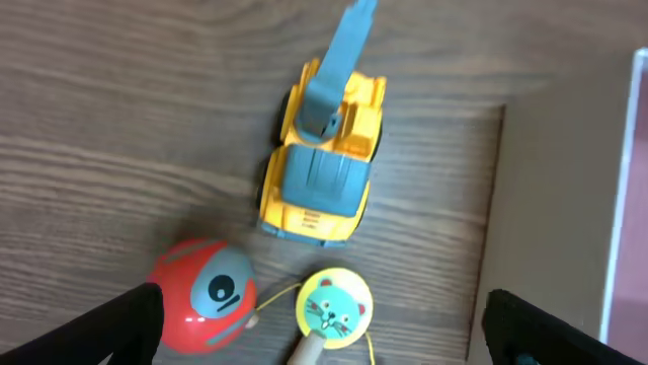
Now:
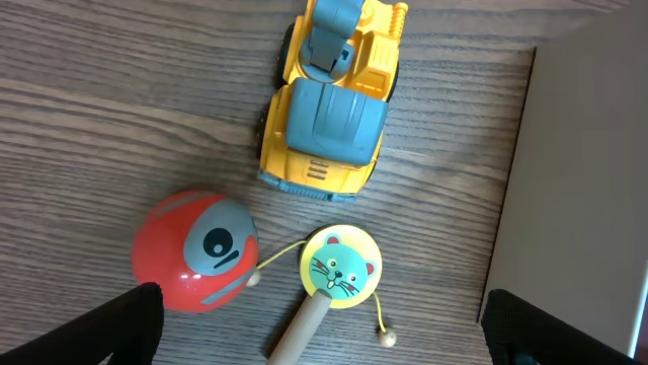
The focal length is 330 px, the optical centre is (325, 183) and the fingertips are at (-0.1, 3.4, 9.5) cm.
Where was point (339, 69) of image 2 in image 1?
[328, 134]
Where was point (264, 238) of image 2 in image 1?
[263, 282]
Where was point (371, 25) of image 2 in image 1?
[355, 97]
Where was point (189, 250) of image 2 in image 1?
[195, 296]
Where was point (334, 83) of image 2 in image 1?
[324, 146]
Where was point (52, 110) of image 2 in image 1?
[73, 166]
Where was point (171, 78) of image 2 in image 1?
[180, 137]
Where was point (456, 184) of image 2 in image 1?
[438, 228]
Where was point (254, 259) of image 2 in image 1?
[253, 301]
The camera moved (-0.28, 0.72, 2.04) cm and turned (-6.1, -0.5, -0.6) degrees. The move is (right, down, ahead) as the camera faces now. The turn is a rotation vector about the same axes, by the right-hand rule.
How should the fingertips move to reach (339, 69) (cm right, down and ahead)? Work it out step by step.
Same point in image 1: (328, 134)
Lens distortion: small
Without the rotation = (328, 134) rotated by (6.1, 0.5, 0.6) degrees = (332, 97)
Disparity in y = 97 - 69 = 28 px
Pixels from centre = 97 - 183 = -86 px
Depth = (focal length * move down - pixels from centre * move ahead) / disparity = (330 * 0.72 - (-86) * 2.04) / 28 = (237.6 - (-175.44)) / 28 = 413.04 / 28 = 14.8 cm
Right of the camera = (x - centre x) * depth / focal length = (339 - 325) * 14.8 / 330 = 0.6 cm
Down from the camera = (y - centre y) * depth / focal length = (69 - 183) * 14.8 / 330 = -5.1 cm
From the fingertips = (right, down, depth) - fingertips = (0.6, -5.1, 14.8) - (-0.1, 3.4, 9.5) = (0.7, -8.5, 5.3) cm
If I closed now, would that point be between the fingertips? no
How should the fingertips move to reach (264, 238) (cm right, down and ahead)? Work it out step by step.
Same point in image 1: (263, 282)
Lens distortion: small
Without the rotation = (263, 282) rotated by (6.1, 0.5, 0.6) degrees = (267, 244)
Disparity in y = 244 - 238 = 6 px, too small to triangulate
Estimated depth ≈ 20.0 cm
Right of the camera = (x - centre x) * depth / focal length = (264 - 325) * 20.0 / 330 = -3.7 cm
Down from the camera = (y - centre y) * depth / focal length = (238 - 183) * 20.0 / 330 = 3.3 cm
From the fingertips = (right, down, depth) - fingertips = (-3.7, 3.3, 20.0) - (-0.1, 3.4, 9.5) = (-3.6, -0.1, 10.5) cm
If I closed now, would that point be between the fingertips? no
